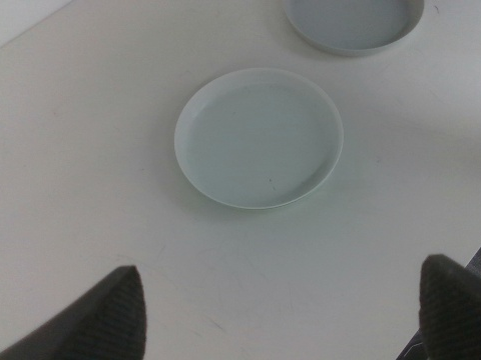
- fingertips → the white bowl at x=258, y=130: 0.430 meters
